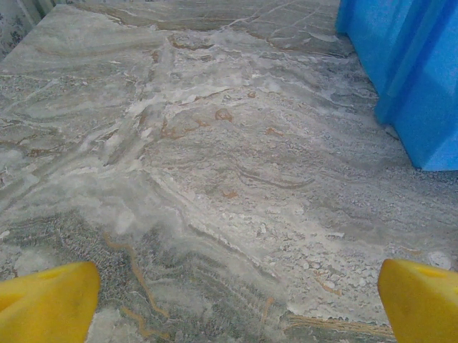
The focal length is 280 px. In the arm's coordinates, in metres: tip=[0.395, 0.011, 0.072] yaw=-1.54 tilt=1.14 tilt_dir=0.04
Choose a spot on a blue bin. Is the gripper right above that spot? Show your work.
Blue bin: at (404, 39)
Going straight down, the gripper lands at: (238, 316)
Offset right in the picture: about 0.102 m
Offset up in the picture: about 0.136 m
Picture right, in the arm's axes = (cos(yaw), sin(yaw)) = (cos(-1.54), sin(-1.54)) = (0.031, -1.000)
Picture up, in the arm's axes = (-sin(yaw), cos(yaw)) = (1.000, 0.031)
Move = offset right * picture right + offset up * picture up = 0.102 * (0.031, -1.000) + 0.136 * (1.000, 0.031) = (0.139, -0.098) m
New position = tip + move = (0.395, 0.011) + (0.139, -0.098) = (0.534, -0.087) m
Distance to move = sqrt(0.139^2 + (-0.098)^2) = 0.170 m
Lined up (within 0.02 m)? 0.170 >= 0.02, so no
